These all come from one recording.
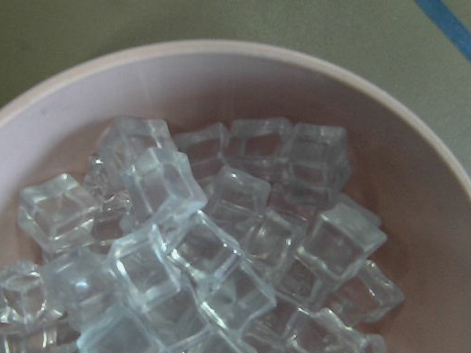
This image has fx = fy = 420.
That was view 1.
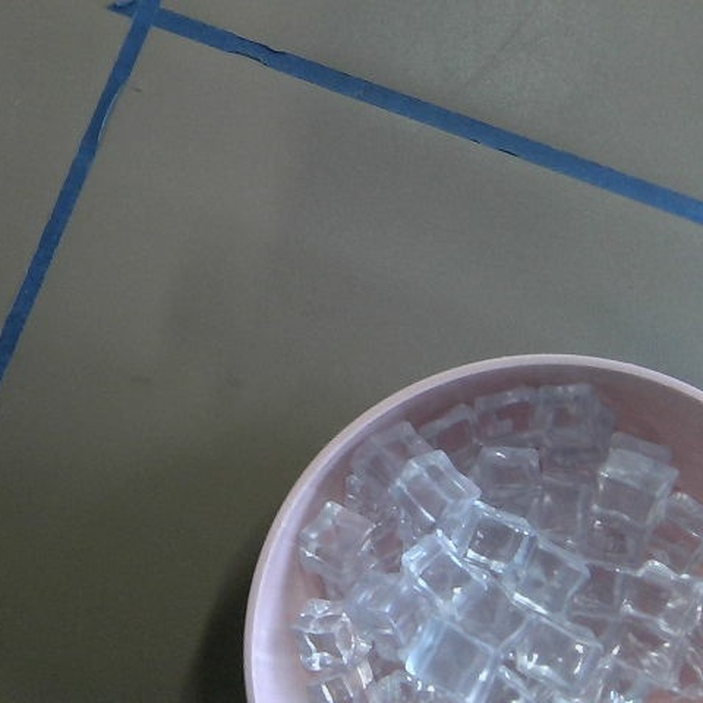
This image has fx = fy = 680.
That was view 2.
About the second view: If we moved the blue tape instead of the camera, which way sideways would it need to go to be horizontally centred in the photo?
left
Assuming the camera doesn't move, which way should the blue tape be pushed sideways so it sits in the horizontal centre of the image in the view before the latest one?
left
